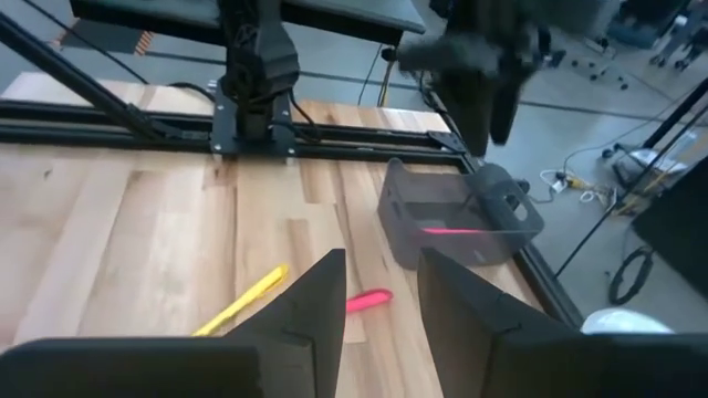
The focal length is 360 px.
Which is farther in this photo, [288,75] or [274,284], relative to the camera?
[288,75]

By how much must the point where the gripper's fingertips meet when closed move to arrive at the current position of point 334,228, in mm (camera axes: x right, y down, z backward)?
(-32, 18, -377)

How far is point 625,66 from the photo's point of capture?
4775 mm

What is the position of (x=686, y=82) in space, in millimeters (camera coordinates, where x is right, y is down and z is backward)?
(4482, -1585, -4729)

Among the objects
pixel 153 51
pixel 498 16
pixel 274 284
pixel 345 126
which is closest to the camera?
pixel 498 16

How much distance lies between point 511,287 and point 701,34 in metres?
6.539

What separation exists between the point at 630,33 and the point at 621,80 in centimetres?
66.9

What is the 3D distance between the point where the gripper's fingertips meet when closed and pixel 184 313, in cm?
32.1

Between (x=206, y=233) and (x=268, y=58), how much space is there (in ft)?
0.756

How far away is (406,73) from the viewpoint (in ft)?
0.834

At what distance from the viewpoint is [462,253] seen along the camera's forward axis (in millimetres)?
457

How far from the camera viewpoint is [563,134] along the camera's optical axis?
9.677 ft

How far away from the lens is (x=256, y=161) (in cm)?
54.5

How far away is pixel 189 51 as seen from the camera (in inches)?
94.76

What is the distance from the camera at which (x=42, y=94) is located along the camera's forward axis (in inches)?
20.81

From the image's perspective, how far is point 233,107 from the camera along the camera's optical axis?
1.923 ft

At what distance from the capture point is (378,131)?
25.71 inches

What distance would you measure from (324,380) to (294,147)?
1.657 ft

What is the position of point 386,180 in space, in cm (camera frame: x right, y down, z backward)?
(4.9, -2.8, -49.1)

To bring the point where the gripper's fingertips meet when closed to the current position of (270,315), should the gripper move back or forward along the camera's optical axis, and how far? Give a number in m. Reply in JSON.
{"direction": "back", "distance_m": 0.046}

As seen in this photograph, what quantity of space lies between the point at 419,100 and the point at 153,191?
244.7 cm

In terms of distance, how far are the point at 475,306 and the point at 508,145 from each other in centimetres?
280.6

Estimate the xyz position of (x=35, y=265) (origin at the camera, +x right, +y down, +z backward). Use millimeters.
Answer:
(-318, 66, -358)

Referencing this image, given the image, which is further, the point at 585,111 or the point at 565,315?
the point at 585,111

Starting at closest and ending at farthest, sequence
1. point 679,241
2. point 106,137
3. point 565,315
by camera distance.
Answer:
point 565,315 < point 106,137 < point 679,241

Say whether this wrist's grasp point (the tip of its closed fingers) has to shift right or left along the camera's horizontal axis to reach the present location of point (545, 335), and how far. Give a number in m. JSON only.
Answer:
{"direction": "right", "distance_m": 0.021}
